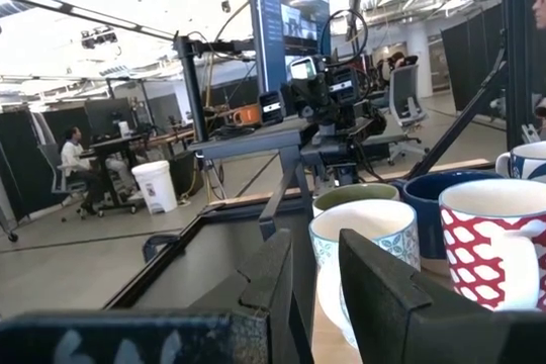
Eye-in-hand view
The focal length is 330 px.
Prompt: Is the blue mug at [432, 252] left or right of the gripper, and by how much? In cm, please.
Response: right: 14.1

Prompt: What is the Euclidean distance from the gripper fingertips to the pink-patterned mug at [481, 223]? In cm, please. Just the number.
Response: 17.1

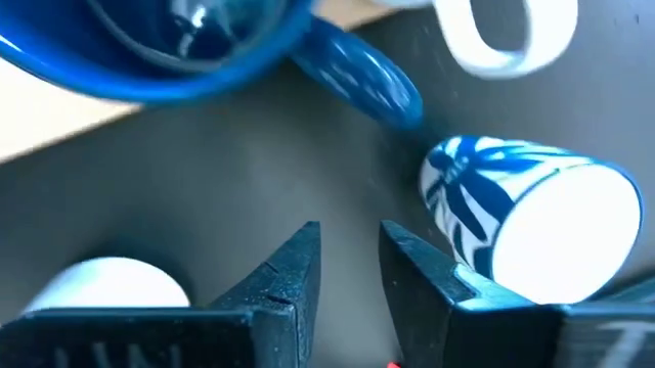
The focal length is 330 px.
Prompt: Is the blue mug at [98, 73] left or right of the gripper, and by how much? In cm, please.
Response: left: 7.1

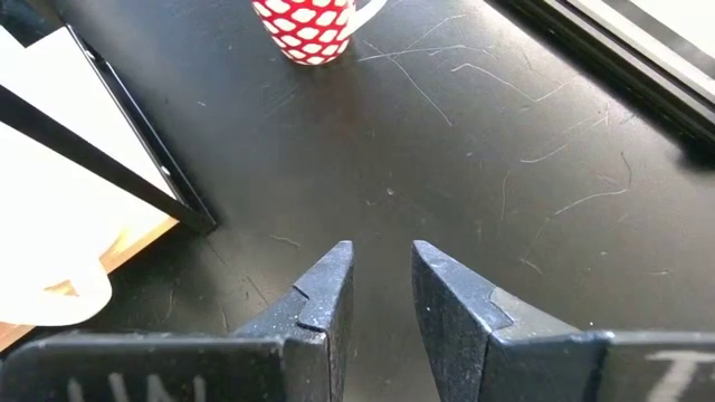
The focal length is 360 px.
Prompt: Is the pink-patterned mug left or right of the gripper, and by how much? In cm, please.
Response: left: 4.2

